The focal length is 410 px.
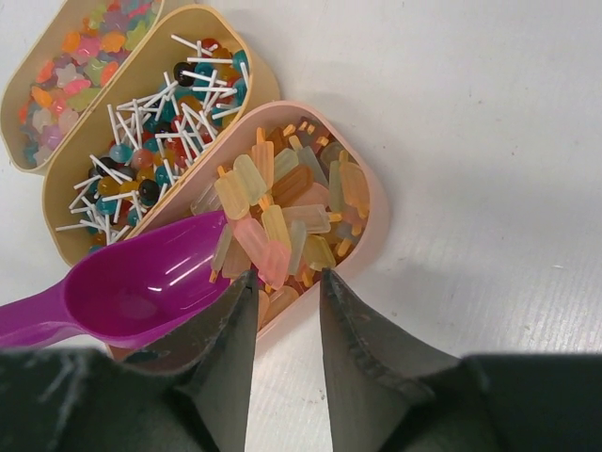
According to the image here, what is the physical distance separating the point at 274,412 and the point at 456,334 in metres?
0.116

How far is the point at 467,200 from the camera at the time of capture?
211 millimetres

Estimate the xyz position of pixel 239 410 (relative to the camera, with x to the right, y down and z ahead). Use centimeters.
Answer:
(-1.3, 3.9, 8.5)

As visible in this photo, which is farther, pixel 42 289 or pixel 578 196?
pixel 42 289

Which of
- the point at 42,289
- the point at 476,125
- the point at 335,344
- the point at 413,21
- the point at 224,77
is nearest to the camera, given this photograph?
the point at 335,344

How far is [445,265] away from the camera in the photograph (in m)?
0.211

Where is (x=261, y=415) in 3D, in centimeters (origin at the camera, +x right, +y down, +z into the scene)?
(-2.4, 11.5, 24.4)

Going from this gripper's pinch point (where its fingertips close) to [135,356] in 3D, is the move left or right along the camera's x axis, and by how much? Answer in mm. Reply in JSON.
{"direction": "left", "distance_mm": 25}

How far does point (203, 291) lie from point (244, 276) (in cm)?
10.0

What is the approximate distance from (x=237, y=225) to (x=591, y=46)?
19.6cm

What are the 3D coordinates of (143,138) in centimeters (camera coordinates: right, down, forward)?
(-11.2, -6.2, 28.6)

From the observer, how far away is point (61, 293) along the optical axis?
0.193 meters

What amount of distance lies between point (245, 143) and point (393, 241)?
101 millimetres

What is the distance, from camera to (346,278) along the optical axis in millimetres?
215

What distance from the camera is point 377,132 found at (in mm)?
236

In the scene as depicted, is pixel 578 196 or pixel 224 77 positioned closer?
pixel 578 196

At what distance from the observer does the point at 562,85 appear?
20.0 centimetres

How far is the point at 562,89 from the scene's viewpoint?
0.654ft

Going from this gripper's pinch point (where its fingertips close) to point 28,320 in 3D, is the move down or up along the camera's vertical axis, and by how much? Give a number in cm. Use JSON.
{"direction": "down", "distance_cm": 2.6}

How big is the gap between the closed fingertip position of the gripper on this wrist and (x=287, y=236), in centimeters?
6.1

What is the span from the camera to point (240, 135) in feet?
0.753

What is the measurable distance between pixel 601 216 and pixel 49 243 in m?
0.396

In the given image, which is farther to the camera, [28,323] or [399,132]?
[399,132]

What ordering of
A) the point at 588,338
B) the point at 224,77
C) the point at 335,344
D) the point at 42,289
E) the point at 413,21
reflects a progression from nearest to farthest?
the point at 335,344 < the point at 588,338 < the point at 413,21 < the point at 224,77 < the point at 42,289

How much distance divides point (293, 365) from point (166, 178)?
0.483 feet

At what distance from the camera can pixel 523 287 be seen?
0.195 m

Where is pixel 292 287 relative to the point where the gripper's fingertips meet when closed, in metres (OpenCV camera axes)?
(0.000, 0.013, 0.066)
